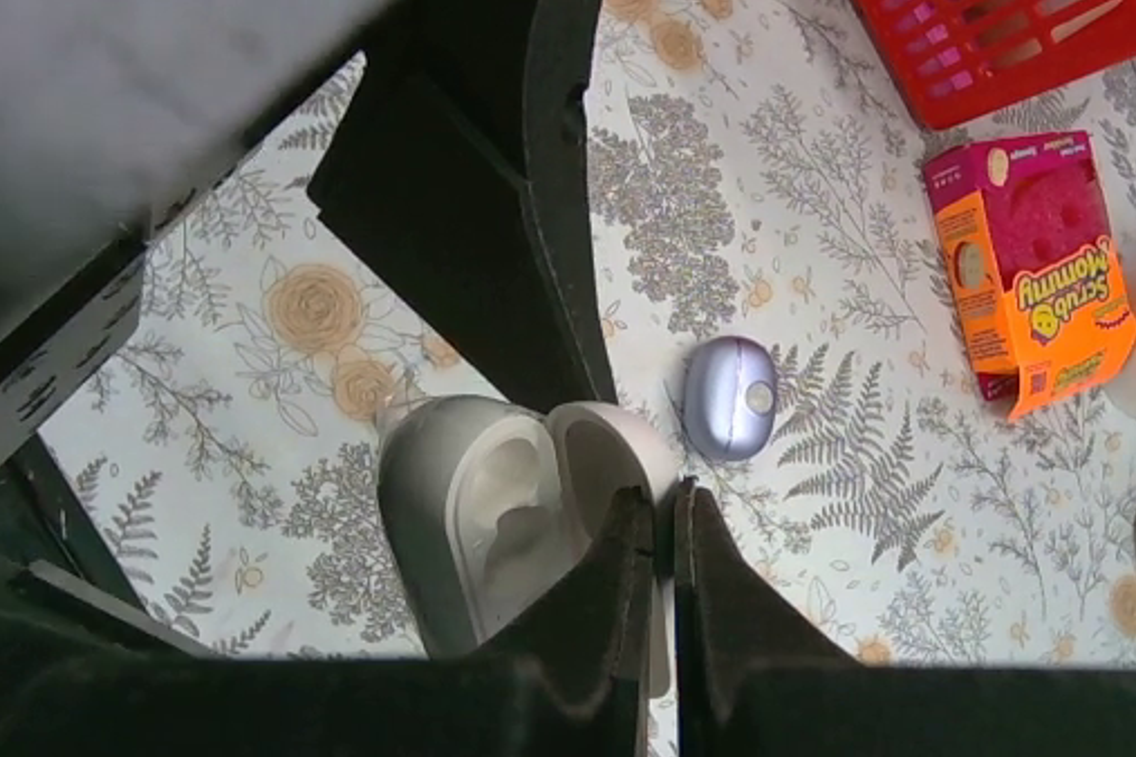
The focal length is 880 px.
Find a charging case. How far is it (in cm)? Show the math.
Position in the image: (733, 397)
Endpoints: (729, 337), (729, 460)
Span in pixels = 460 - 337 = 123 px
Real span ≈ 6.1 cm
Depth = focal length * real span / span in pixels = 880 * 6.1 / 123 = 43.6 cm
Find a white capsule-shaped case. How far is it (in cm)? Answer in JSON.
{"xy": [491, 518], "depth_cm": 13.9}
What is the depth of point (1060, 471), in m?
0.56
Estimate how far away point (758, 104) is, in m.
0.50
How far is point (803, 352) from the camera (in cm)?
49.0
